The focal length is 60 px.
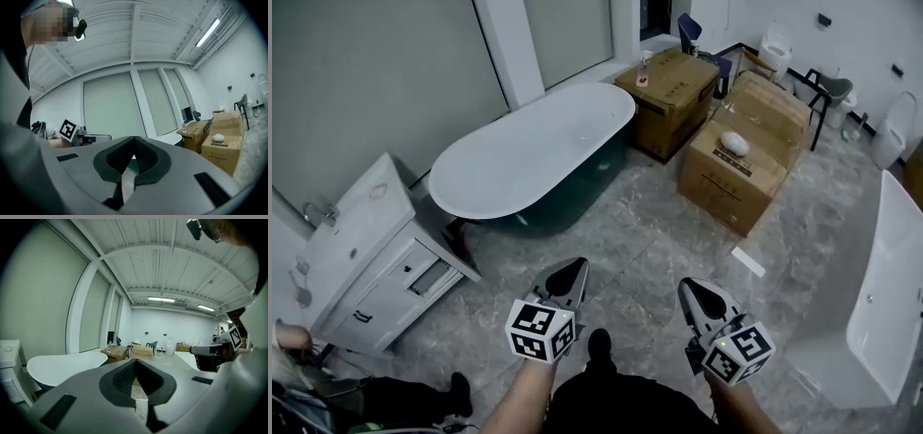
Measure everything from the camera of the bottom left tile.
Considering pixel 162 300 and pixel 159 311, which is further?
pixel 159 311

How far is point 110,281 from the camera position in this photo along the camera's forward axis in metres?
1.837

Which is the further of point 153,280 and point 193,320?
point 193,320

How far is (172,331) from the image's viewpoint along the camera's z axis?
12.383 feet

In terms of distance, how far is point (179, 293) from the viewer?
87.04 inches

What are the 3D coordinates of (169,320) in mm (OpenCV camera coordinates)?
(2234, -465, 3872)

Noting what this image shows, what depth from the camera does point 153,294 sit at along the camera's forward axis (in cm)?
294.8

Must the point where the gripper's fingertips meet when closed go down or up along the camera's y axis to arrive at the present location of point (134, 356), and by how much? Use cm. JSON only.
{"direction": "down", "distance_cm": 67.2}

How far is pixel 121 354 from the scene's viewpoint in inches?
57.80

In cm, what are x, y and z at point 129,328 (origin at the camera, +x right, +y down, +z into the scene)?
(-36.5, 9.2, 433.1)

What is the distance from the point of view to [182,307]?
3.182 meters

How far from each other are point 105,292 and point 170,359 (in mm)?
3870

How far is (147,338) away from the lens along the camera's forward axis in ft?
13.322

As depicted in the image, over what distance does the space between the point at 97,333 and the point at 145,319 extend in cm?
312.8

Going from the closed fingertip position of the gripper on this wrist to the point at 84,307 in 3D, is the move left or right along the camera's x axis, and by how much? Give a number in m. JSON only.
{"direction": "left", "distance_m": 1.231}

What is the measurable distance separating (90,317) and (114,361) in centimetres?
127.5

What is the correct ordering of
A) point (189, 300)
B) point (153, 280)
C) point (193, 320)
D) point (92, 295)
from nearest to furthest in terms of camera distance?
point (92, 295), point (153, 280), point (189, 300), point (193, 320)

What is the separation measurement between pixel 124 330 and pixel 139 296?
6.818 feet

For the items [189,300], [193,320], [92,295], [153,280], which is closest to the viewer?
[92,295]

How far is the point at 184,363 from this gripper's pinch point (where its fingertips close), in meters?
1.607

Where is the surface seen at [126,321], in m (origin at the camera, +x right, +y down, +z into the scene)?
(-0.516, -0.353, 3.564)

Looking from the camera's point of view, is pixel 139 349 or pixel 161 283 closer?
pixel 139 349

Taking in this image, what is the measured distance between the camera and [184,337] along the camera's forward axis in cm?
356.8

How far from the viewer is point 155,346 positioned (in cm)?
247.8

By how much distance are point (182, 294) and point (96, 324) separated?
11.358ft

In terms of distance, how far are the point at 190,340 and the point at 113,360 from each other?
15.485ft

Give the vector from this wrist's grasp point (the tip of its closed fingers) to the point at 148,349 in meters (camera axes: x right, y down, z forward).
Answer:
(0.349, 0.564, 1.610)
